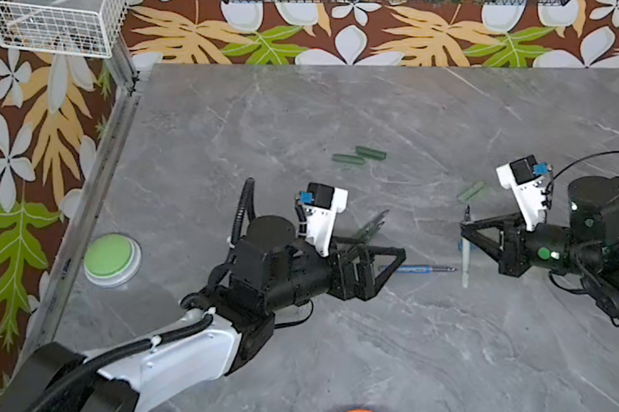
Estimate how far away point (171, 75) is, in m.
1.246
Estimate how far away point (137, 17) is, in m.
1.154
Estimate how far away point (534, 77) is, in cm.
123.4
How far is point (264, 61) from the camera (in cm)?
125.0
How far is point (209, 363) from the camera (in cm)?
59.6
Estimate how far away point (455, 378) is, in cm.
85.3
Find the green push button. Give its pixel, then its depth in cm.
(111, 259), 95.7 cm
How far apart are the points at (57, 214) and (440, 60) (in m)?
0.778
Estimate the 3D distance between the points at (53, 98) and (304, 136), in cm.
43.4
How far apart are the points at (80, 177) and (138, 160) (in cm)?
11.3
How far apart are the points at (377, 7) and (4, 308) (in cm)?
78.8
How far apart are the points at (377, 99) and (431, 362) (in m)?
0.526
